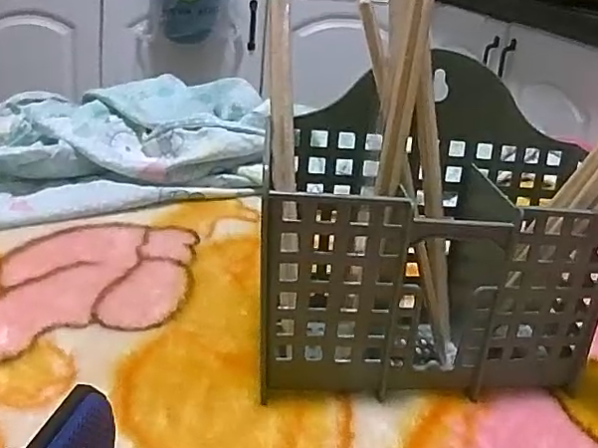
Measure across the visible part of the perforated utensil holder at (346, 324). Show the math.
Real size ~ 17.5 cm
Opposite edges: (445, 51), (450, 390)
Size in pixels = sqrt((450 - 445)**2 + (390 - 51)**2) = 339 px
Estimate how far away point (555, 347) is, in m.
0.30
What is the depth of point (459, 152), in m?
0.33
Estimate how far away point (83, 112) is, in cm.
57.6
